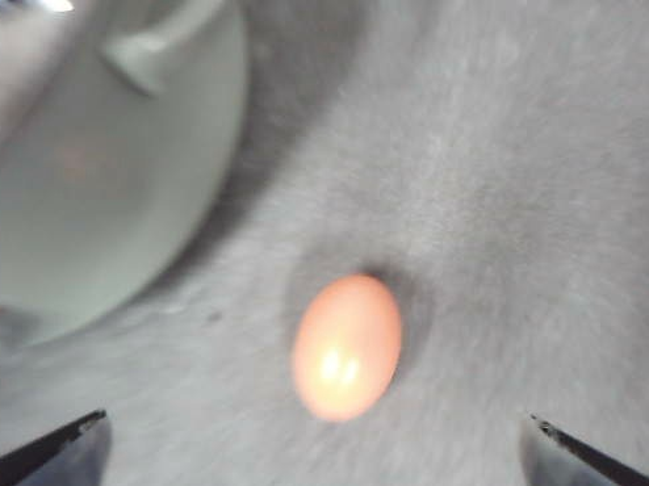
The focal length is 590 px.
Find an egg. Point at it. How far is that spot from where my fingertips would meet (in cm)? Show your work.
Where the fingertips would meet: at (326, 427), depth ≈ 13.4 cm
Egg: at (347, 347), depth ≈ 23.0 cm
Ahead = object depth - fingertip depth = 23.0 - 13.4 = 9.6 cm
Right of the fingertips ≈ 0.8 cm
Down from the fingertips ≈ -1.3 cm
Distance = √(ahead² + right² + down²) = √(9.6² + 0.8² + (-1.3)²) = 9.7 cm
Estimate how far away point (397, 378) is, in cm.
26.1
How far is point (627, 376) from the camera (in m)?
0.243
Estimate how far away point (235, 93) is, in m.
0.245
